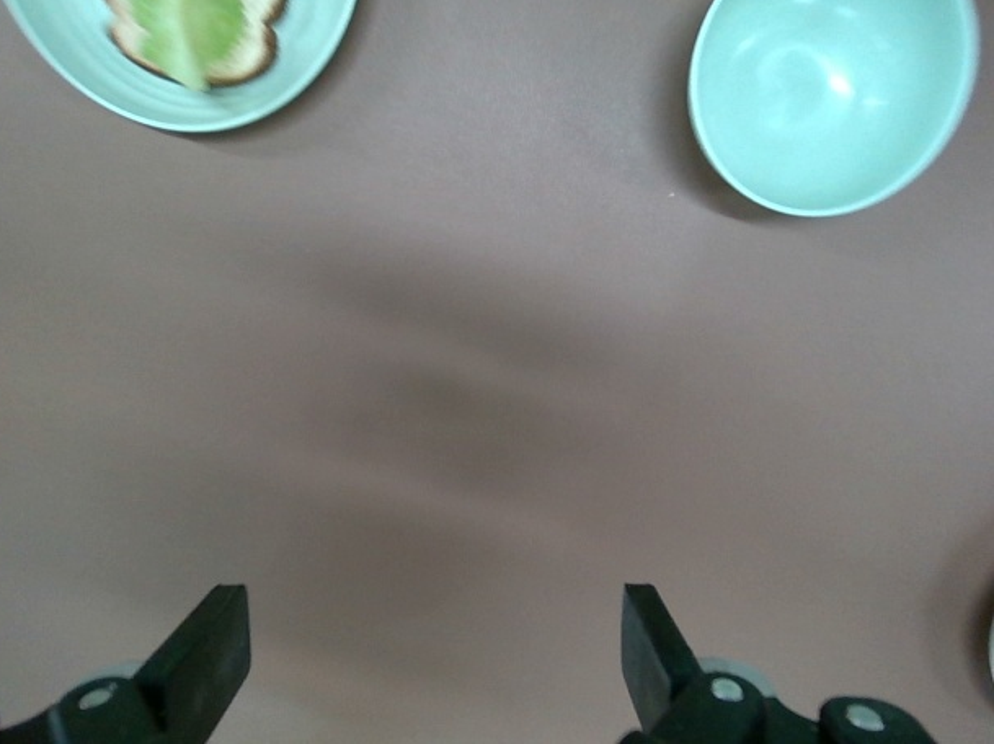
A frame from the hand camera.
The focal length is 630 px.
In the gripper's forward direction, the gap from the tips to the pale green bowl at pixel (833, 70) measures nineteen centimetres.
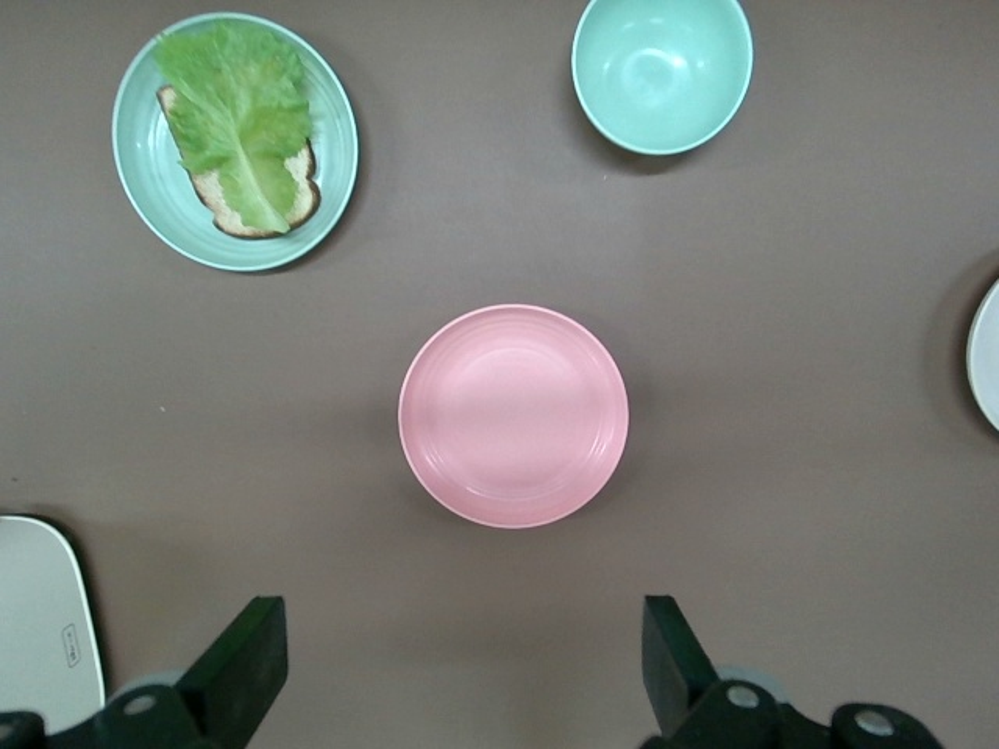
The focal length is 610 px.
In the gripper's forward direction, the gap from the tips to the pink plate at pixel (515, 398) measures thirty-eight centimetres.
